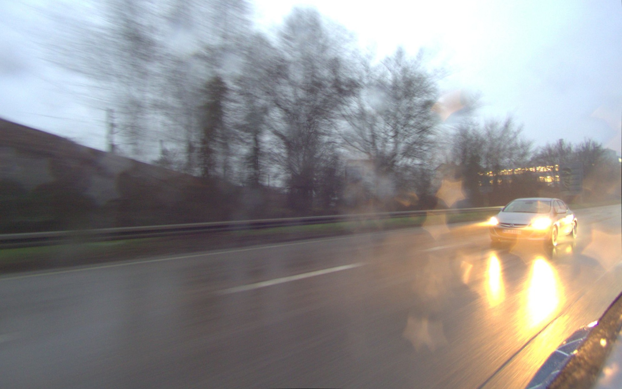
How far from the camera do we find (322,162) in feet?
67.7

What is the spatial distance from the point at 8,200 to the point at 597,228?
22452 mm

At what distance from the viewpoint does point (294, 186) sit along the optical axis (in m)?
18.1

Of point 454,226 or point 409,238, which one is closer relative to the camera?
point 409,238

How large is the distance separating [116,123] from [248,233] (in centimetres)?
598

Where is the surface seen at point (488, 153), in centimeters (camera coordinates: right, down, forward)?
(1833, -360, 3245)

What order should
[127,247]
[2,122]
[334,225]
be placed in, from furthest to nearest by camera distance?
[2,122] > [334,225] > [127,247]

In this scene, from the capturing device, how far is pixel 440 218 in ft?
67.1

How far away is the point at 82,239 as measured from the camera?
7842 millimetres

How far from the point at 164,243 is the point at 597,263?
421 inches

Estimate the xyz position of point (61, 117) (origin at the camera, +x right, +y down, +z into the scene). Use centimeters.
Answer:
(-760, -220, 997)

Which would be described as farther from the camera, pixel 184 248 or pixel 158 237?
pixel 158 237

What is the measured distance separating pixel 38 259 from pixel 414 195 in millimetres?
22501

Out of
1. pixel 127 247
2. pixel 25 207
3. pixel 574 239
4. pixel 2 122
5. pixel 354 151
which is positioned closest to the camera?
pixel 127 247

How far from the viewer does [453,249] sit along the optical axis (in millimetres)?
8989

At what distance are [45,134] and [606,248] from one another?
24998mm

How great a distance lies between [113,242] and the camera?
934 centimetres

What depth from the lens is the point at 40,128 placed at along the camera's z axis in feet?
63.8

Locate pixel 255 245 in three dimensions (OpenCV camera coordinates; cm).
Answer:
(-160, 162, 994)

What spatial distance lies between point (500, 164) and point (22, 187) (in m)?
39.9

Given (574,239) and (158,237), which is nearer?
(158,237)

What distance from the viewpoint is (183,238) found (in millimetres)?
10605

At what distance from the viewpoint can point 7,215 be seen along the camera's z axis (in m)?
9.51
